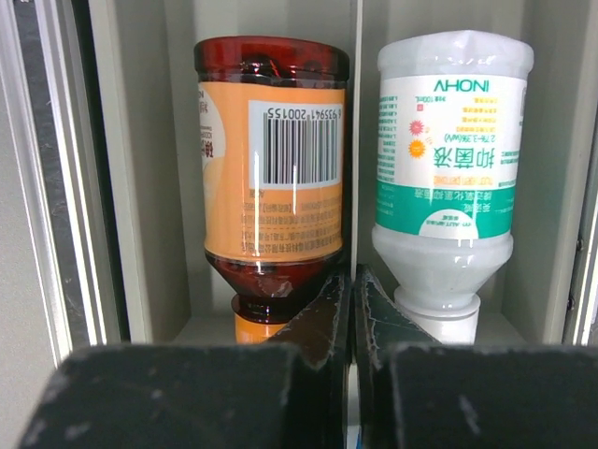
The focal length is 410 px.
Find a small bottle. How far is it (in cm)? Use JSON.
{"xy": [454, 74], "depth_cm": 10.7}
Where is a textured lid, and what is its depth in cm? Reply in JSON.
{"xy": [465, 47], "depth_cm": 10.5}
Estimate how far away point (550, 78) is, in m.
0.131
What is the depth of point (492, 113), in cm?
11.0
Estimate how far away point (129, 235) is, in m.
0.120
